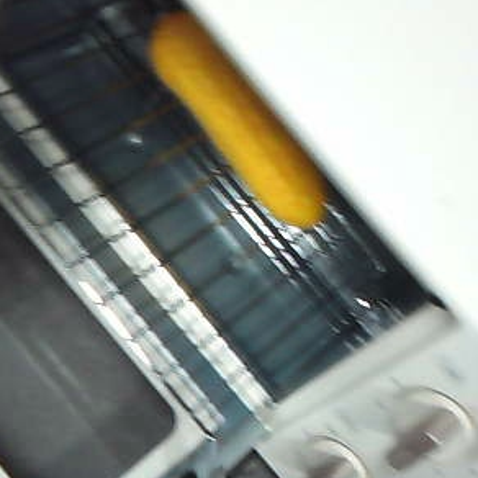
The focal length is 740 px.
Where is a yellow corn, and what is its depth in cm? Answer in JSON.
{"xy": [234, 117], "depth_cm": 37.8}
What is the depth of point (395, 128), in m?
0.284
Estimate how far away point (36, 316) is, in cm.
42.2
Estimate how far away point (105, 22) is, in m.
0.475
